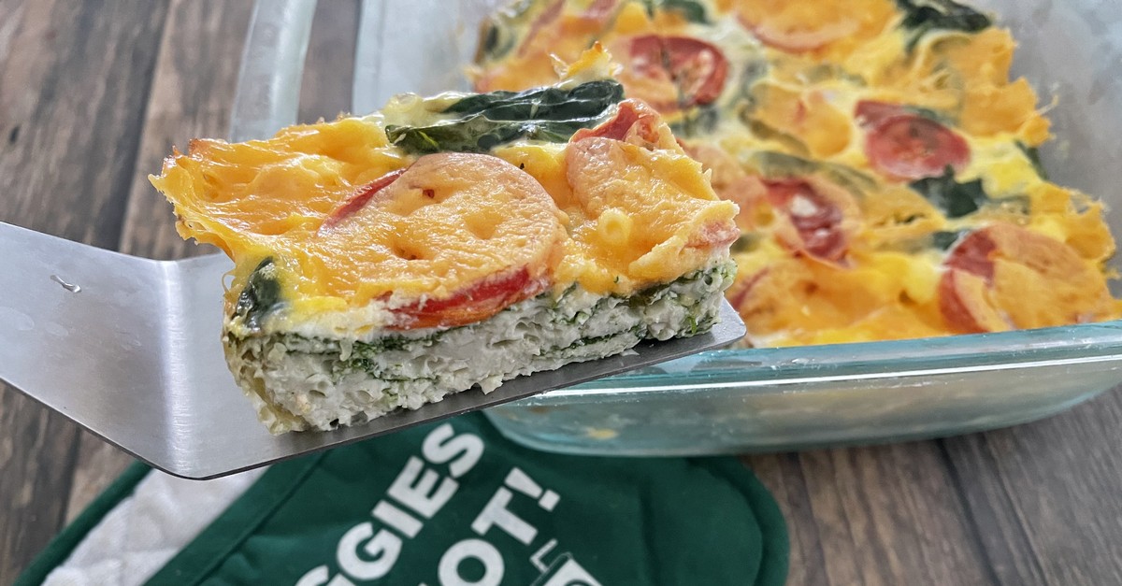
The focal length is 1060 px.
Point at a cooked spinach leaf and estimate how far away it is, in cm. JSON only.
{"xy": [511, 118], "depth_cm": 21.3}
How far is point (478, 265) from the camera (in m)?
0.180
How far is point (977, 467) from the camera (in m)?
0.275
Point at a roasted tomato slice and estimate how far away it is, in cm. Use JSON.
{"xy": [1017, 282], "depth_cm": 28.0}
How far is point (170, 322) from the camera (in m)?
0.205
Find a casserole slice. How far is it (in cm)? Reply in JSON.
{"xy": [451, 245], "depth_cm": 18.3}
